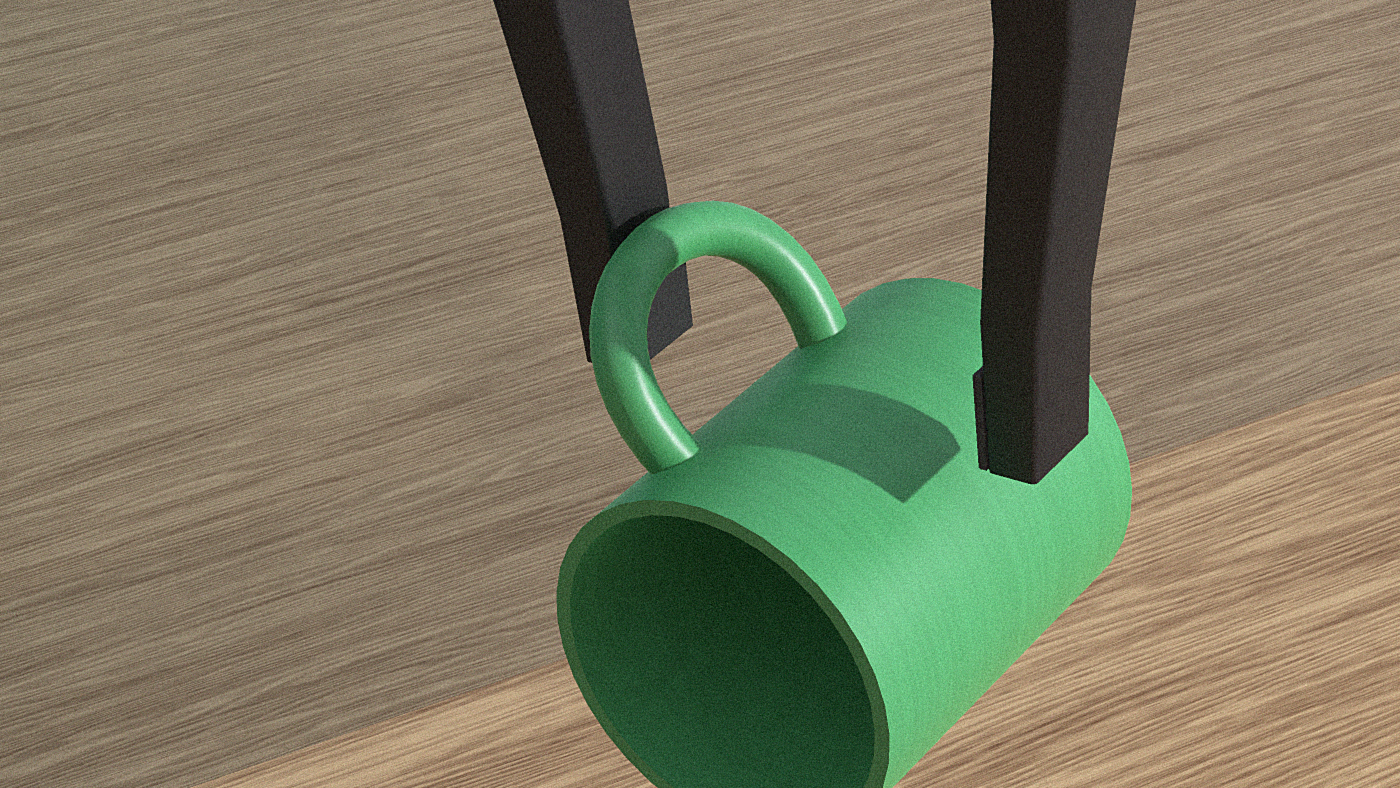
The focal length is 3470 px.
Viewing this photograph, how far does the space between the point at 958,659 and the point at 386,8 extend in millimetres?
2806

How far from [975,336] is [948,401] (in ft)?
0.06

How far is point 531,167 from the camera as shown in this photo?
2.98 metres

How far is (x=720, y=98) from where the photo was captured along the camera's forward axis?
309.8cm

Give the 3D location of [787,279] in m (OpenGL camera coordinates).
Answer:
(0.016, 0.021, -0.628)

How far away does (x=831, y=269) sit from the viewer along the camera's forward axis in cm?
276.5

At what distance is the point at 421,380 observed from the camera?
2.63 meters

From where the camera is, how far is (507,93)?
3137mm

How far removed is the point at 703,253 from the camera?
617 mm

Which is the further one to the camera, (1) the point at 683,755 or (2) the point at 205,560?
(2) the point at 205,560

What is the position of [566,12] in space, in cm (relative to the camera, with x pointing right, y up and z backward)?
(-2.3, 6.5, -59.4)

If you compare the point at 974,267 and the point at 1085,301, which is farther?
the point at 974,267

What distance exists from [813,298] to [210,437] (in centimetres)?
197.4

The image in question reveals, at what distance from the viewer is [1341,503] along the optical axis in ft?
3.74

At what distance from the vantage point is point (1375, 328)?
8.587ft

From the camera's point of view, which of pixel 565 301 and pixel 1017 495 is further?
pixel 565 301

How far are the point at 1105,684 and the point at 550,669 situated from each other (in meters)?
0.17
